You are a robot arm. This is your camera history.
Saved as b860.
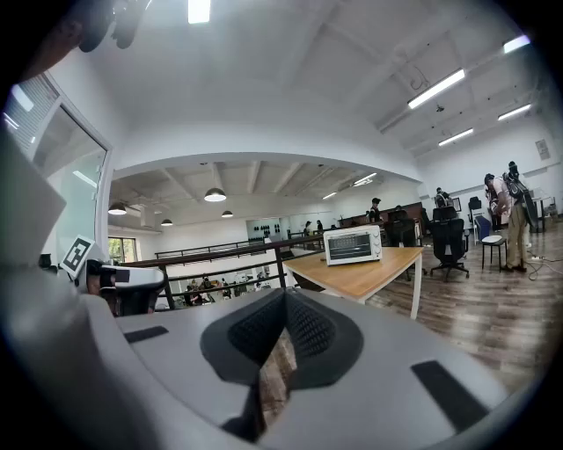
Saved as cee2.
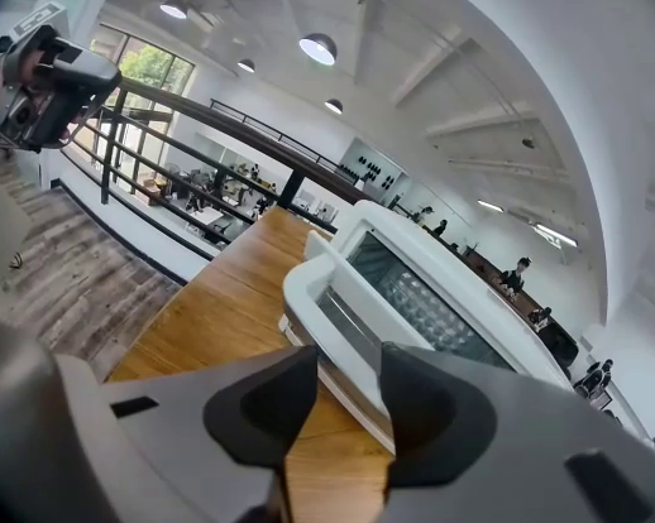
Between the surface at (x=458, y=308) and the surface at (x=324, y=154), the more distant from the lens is the surface at (x=324, y=154).
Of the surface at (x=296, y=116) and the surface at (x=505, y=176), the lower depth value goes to the surface at (x=505, y=176).
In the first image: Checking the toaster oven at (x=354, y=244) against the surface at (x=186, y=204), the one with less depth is the toaster oven at (x=354, y=244).
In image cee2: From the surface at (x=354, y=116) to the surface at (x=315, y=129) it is 1.2 metres.
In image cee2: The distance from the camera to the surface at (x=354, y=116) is 4.6 metres.
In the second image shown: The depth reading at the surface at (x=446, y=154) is 4.7 metres.
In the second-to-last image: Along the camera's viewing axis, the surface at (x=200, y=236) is 5.7 metres out.
